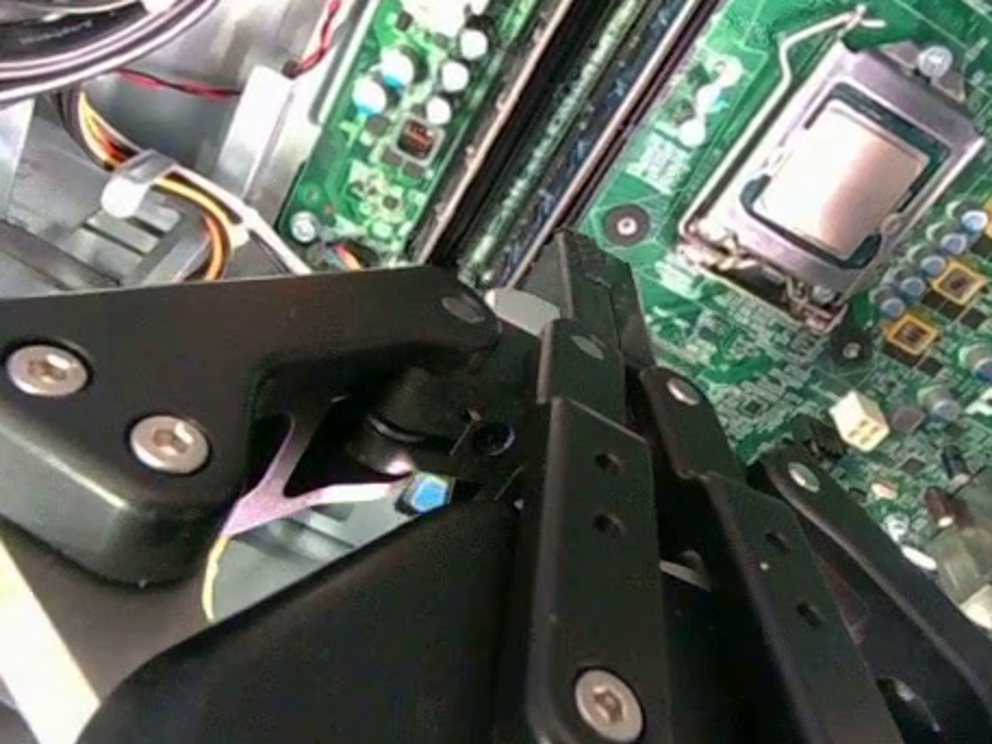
- Where along the depth axis is the cpu socket, counting from the camera?
- 21.4 cm
- I need the length of the cpu socket.
- 6.6 cm
